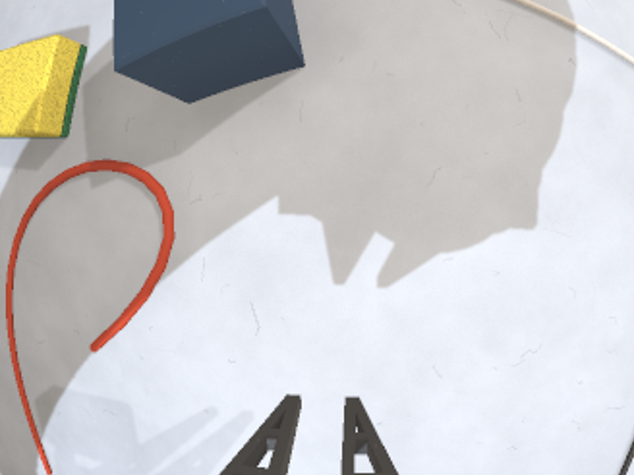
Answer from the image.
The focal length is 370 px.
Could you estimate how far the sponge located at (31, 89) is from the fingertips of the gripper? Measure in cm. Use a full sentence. From the fingertips, the distance to the sponge located at (31, 89) comes to 22.4 centimeters.
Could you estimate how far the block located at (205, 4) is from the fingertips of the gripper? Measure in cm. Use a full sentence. From the fingertips, the distance to the block located at (205, 4) comes to 13.5 centimeters.
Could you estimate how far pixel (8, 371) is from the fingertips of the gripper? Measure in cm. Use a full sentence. From the fingertips, the distance to pixel (8, 371) comes to 30.3 centimeters.
